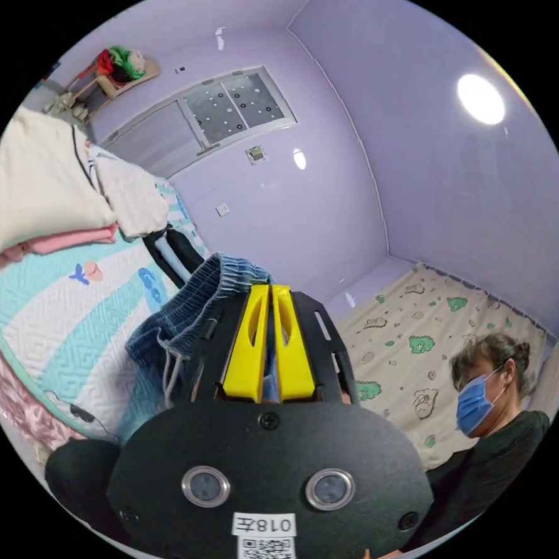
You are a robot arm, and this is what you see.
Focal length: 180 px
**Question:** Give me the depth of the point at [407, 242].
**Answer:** 2.3 metres

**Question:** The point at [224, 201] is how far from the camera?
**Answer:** 1.8 metres

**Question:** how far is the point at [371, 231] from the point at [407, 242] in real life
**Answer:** 0.6 metres

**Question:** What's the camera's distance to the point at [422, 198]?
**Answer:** 1.6 metres

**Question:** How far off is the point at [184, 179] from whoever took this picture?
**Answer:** 1.6 metres

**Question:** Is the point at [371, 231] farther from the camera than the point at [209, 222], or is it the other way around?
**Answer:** the point at [371, 231]

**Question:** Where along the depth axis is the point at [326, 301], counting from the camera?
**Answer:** 2.6 metres

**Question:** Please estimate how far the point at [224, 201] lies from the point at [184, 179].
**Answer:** 0.5 metres

